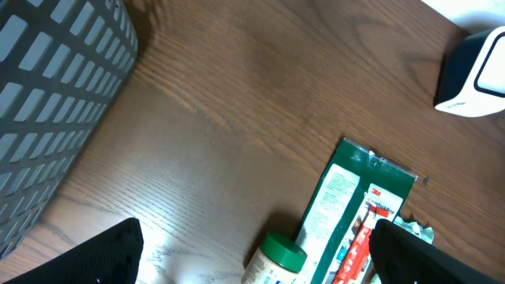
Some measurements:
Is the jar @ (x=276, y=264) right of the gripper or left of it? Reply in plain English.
Relative to the gripper, the jar @ (x=276, y=264) is on the right.
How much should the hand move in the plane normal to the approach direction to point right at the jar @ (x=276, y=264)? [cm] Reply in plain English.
The in-plane displacement from the gripper axis to the jar @ (x=276, y=264) amounts to 3.0 cm to the right and 22.2 cm down.
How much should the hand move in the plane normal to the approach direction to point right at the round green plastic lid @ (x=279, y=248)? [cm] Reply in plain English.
The alignment correction needed for the round green plastic lid @ (x=279, y=248) in the gripper's own frame is 3.5 cm to the right and 20.5 cm down.
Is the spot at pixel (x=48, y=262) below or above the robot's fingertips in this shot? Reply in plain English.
The spot at pixel (x=48, y=262) appears below the robot's fingertips in the shot.
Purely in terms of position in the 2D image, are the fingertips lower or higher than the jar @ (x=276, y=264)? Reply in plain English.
In the 2D image, the fingertips appear higher than the jar @ (x=276, y=264).
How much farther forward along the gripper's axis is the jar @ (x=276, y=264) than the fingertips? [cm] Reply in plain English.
The along-axis distance from the fingertips to the jar @ (x=276, y=264) works out to 16.1 cm.
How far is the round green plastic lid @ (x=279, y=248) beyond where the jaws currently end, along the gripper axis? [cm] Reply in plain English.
For the fingertips to be even with the round green plastic lid @ (x=279, y=248), the arm must advance 17.3 cm.
